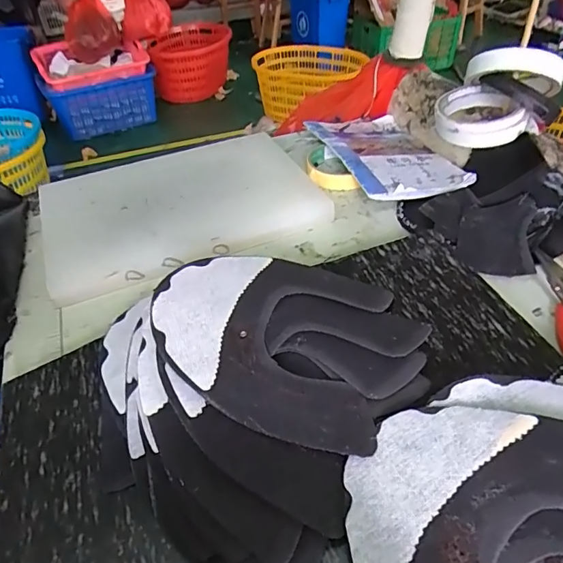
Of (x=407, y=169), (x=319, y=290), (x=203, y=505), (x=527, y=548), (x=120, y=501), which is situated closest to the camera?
(x=527, y=548)

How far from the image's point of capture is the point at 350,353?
32.7cm

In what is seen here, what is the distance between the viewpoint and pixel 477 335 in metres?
0.358

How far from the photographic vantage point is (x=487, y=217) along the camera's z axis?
47.1 cm

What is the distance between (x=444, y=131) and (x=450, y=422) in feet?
1.020

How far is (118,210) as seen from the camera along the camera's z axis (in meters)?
0.517

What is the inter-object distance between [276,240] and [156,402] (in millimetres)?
240

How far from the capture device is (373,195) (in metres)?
0.492

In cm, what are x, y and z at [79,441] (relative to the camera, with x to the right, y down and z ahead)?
(-14.1, 11.2, 31.9)

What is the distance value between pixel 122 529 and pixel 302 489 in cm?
11.3

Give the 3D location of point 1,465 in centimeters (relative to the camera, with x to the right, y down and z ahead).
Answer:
(-19.0, 12.4, 30.9)

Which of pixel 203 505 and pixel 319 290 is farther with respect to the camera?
pixel 319 290

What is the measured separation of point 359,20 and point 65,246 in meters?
2.371

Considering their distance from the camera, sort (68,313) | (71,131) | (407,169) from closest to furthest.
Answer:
(68,313) → (407,169) → (71,131)

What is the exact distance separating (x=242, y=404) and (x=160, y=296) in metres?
0.111

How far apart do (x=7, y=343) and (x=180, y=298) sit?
0.185 metres

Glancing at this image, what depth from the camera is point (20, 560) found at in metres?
0.269

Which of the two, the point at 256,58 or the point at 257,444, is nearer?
the point at 257,444

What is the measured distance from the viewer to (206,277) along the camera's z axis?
367 mm

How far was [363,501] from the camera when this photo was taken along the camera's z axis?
0.259m

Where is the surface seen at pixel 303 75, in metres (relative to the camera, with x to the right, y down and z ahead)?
(0.099, -0.917, 2.037)

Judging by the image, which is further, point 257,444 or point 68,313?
point 68,313

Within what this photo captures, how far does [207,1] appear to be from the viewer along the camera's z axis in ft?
7.348
